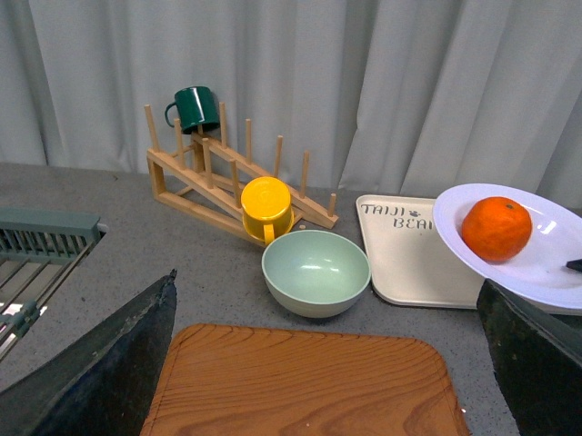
The spot at x=206, y=57 or the spot at x=445, y=213: which one is farther away from the camera?
spot at x=206, y=57
Which is nearer to us in this shot, the spot at x=470, y=16 or the spot at x=448, y=366?
spot at x=448, y=366
Report the depth value at the spot at x=288, y=356. Measure in cm. Number only.
39.7
